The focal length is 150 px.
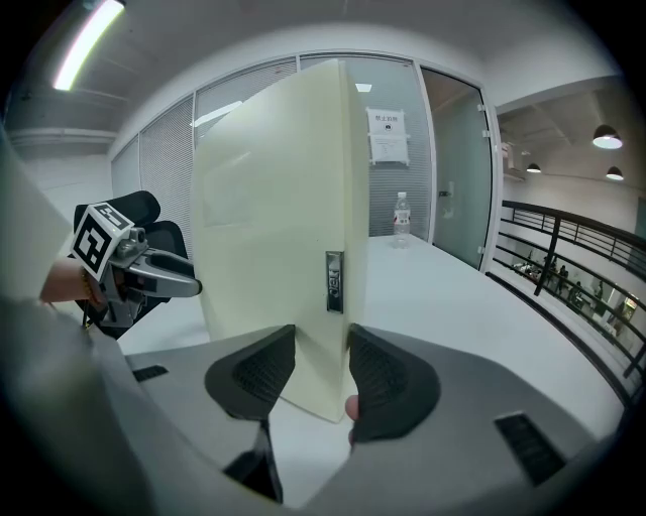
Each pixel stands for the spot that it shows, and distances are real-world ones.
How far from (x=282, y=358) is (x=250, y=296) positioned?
0.06 meters

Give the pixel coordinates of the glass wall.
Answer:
[377,191]

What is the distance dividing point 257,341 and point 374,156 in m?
1.38

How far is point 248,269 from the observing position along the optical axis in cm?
12.6

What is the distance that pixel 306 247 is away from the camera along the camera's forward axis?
10.4cm

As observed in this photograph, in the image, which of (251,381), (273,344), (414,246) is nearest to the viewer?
(251,381)

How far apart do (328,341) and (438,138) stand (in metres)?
1.88

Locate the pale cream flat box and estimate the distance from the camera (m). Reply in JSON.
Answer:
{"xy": [273, 233], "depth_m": 0.112}

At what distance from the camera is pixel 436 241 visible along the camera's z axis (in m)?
1.78

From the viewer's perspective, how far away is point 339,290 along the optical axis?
10.0 cm

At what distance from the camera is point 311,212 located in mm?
100

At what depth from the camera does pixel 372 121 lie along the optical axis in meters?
0.97

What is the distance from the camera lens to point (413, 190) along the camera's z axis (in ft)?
3.85

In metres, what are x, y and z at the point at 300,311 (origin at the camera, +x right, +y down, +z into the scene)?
(-0.019, 0.044, 0.112)

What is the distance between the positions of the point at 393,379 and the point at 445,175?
1.95 m

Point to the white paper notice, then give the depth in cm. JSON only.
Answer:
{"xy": [389, 136], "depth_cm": 100.7}

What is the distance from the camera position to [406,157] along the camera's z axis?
106.6 centimetres

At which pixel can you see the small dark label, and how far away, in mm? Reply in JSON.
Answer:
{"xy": [335, 282], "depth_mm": 101}

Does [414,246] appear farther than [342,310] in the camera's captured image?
Yes

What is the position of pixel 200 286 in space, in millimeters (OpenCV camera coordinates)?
(-164, 42, 167)

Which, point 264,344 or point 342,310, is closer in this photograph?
point 264,344
